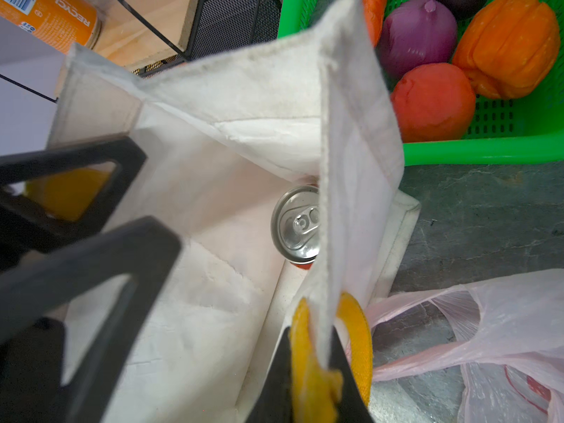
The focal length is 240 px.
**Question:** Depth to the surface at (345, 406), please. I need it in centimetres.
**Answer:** 5.8 centimetres

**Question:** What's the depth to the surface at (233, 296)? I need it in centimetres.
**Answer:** 24.2 centimetres

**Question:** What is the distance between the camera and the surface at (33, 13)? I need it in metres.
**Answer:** 0.275 metres

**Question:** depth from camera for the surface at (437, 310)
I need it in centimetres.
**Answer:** 21.3 centimetres

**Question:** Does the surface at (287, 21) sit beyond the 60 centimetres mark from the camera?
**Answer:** Nope

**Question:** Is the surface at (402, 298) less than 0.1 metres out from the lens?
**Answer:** Nope

